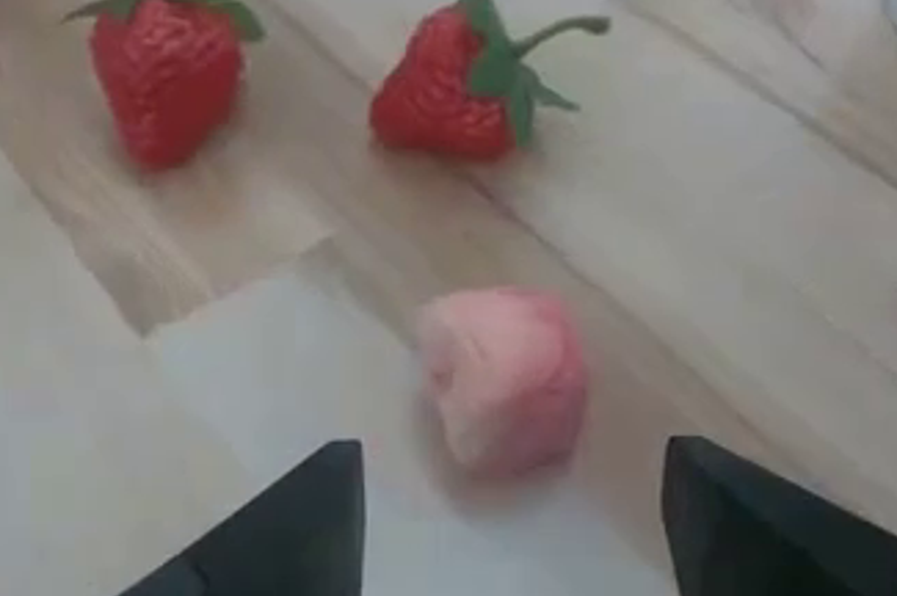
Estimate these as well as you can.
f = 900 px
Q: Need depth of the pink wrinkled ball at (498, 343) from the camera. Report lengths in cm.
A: 14.6
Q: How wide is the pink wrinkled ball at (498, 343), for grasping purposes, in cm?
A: 2.6
